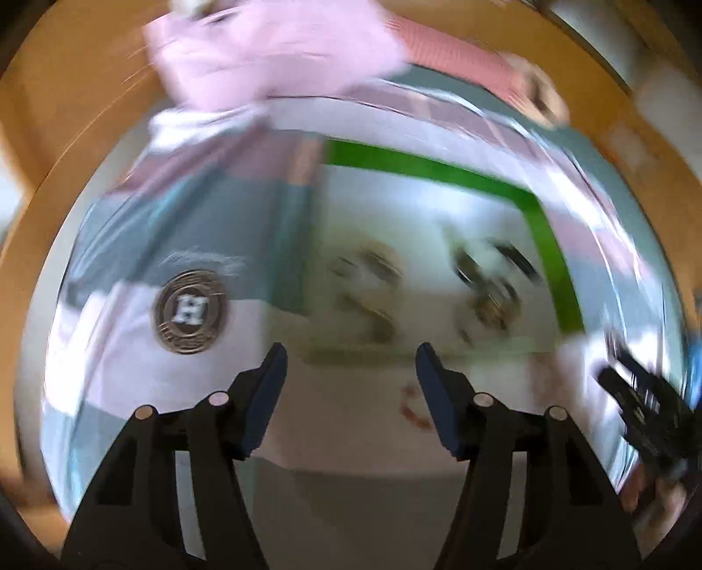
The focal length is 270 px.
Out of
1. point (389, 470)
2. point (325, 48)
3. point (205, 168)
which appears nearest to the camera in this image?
point (389, 470)

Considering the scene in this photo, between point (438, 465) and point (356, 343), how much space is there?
0.450 feet

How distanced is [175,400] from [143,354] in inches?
2.09

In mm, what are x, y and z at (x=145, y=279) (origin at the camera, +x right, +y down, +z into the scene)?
(-204, 1, 212)

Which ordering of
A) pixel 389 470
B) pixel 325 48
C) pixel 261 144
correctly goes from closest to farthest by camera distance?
pixel 389 470 → pixel 261 144 → pixel 325 48

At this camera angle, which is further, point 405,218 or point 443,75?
point 443,75

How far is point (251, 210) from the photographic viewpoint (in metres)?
0.27

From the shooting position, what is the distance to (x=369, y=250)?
276 millimetres

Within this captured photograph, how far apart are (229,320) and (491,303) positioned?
26.8 cm

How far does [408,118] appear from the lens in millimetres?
439

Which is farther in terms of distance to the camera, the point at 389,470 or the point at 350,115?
the point at 350,115

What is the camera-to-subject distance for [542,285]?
0.888 feet

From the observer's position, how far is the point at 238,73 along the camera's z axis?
0.921 ft

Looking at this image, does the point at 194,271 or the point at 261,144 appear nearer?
the point at 194,271

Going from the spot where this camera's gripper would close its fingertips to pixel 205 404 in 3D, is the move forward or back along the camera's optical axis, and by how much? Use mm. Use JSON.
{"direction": "back", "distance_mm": 61}

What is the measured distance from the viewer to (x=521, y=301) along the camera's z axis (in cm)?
28.1

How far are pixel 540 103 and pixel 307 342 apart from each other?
3.515ft

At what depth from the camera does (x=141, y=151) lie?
305 millimetres

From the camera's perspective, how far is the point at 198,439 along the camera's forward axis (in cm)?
5.5

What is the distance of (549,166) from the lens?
1.578 ft

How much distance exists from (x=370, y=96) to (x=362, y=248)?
394 mm

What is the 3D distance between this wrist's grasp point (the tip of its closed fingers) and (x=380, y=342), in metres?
0.11

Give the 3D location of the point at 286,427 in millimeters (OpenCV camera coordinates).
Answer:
(-51, 116, 186)

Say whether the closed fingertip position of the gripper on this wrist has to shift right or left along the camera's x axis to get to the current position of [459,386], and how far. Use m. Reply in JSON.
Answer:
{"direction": "right", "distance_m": 0.037}

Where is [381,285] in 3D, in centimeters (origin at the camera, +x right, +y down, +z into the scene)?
(2.9, 0.6, 25.9)

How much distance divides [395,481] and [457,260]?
237 millimetres

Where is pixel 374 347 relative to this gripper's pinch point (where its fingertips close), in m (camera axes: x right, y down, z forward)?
(0.021, 0.025, 0.099)
